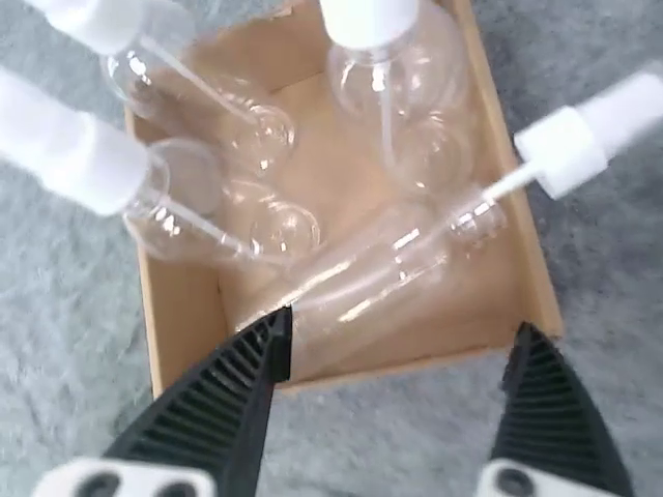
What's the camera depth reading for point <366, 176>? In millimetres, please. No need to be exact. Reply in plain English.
From the lens, point <366, 176> is about 234 mm away.
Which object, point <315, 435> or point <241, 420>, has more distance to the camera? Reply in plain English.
Between point <315, 435> and point <241, 420>, the one lying at greater depth is point <315, 435>.
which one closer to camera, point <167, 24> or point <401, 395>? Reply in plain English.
Looking at point <167, 24> and point <401, 395>, what sits nearer the lens is point <167, 24>.
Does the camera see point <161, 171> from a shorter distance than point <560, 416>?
No
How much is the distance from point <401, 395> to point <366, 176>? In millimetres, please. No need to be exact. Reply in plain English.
The distance of point <401, 395> from point <366, 176> is about 106 mm.
